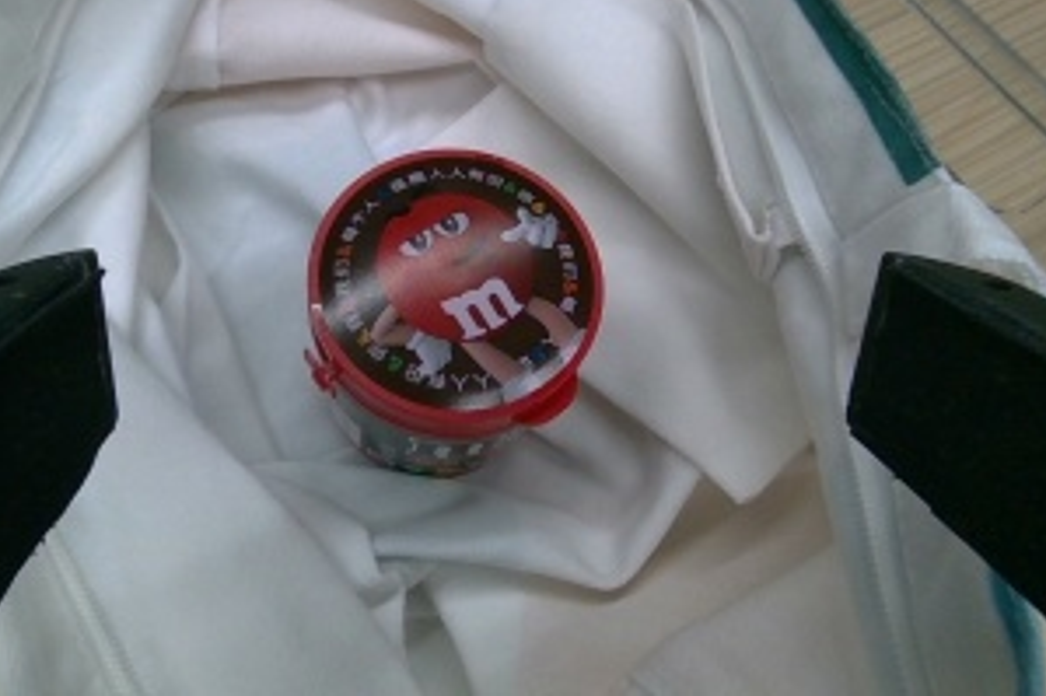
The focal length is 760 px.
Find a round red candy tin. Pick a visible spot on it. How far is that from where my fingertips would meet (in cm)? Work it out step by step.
Where the fingertips would meet: pixel (494, 290), depth ~ 11.2 cm
Round red candy tin: pixel (456, 267), depth ~ 16.3 cm
Forward = object depth - fingertip depth = 16.3 - 11.2 = 5.1 cm
Right of the fingertips ~ -0.4 cm
Down from the fingertips ~ -0.4 cm
Total distance = sqrt(forward**2 + right**2 + down**2) = sqrt(5.1**2 + (-0.4)**2 + (-0.4)**2) = 5.1 cm
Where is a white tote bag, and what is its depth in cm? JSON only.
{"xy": [564, 12], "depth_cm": 24.0}
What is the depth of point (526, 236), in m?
0.17
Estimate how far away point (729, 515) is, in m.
0.22
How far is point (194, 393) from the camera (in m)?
0.23
